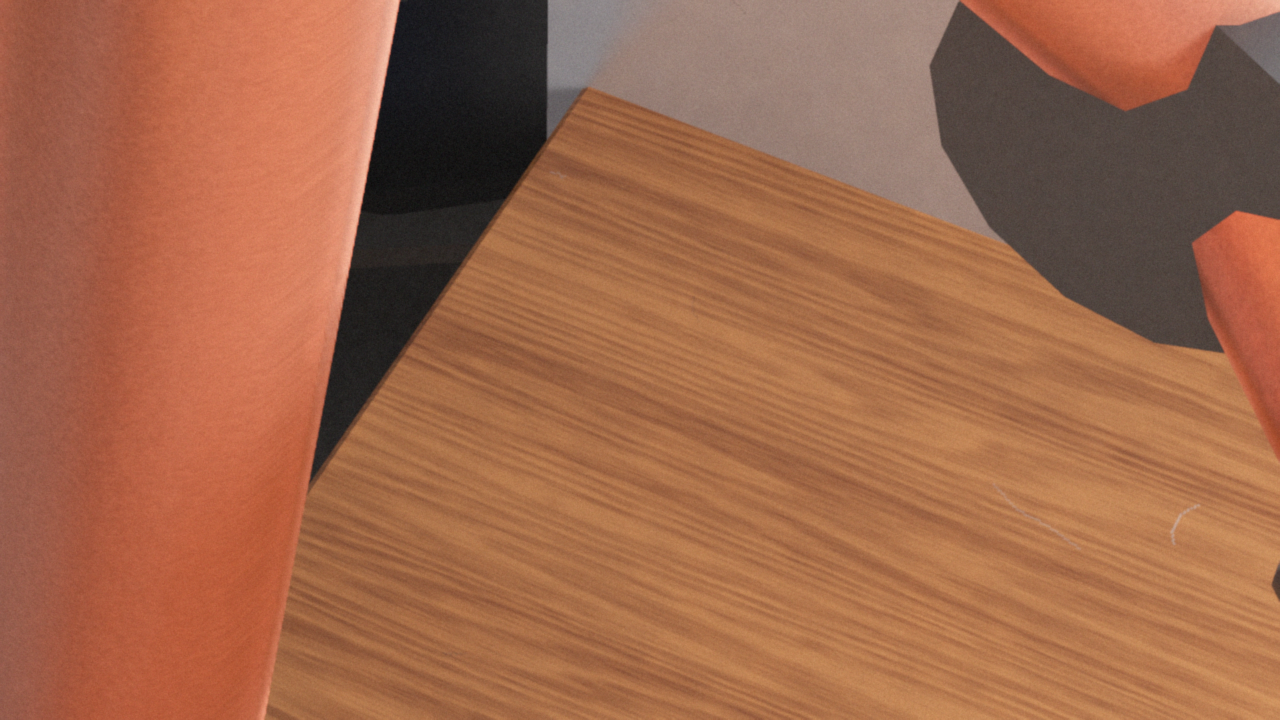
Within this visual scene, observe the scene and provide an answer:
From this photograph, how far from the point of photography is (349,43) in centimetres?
44.6

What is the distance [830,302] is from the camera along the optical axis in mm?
927

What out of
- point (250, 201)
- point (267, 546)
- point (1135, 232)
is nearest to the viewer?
point (250, 201)

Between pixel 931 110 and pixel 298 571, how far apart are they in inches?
7.54

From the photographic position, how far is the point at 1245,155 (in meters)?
0.490

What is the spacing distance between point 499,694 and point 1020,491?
13.6 cm

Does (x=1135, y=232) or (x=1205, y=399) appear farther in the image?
(x=1205, y=399)

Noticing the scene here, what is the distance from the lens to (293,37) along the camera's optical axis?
0.436 metres

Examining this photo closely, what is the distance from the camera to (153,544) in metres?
0.528

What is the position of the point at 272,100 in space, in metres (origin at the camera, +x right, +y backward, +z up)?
(-0.043, -0.445, 0.031)

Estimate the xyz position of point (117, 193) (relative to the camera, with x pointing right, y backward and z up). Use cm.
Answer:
(-6.4, -45.8, 2.0)

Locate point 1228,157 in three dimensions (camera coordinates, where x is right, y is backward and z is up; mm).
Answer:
(77, -492, 26)

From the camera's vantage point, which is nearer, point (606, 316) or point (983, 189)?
point (983, 189)

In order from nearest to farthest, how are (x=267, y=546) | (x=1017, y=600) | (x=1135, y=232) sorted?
(x=1135, y=232) < (x=267, y=546) < (x=1017, y=600)

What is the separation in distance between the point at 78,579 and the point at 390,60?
1382mm

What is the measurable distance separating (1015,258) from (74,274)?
489 mm

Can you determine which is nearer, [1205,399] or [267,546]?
[267,546]

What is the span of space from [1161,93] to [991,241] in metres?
0.451

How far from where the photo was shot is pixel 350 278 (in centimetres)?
206.0

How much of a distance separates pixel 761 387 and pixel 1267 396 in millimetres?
412

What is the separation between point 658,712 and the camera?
85.0 cm

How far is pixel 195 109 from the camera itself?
443 mm

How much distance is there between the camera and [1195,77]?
486 mm
